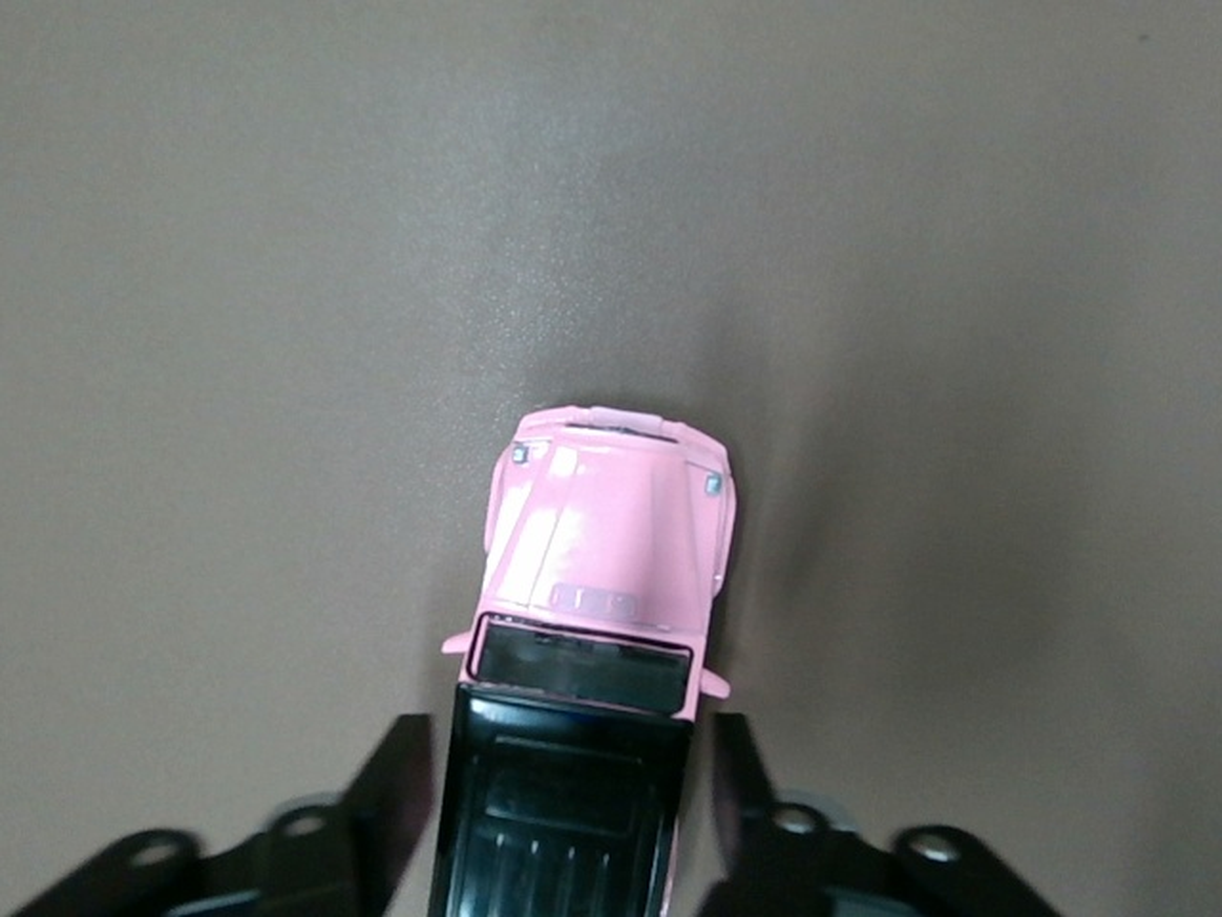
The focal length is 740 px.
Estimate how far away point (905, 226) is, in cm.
16.5
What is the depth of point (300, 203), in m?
0.173
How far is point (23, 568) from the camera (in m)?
0.186
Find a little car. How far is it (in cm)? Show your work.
Position in the image: (583, 679)
Edge pixels: (464, 659), (710, 671)
Size in the image = √((710 - 464)² + (671 - 659)²) = 246 px
True size ≈ 4.7 cm
Distance = focal length × true size / size in the image = 740 × 4.7 / 246 = 14.1 cm
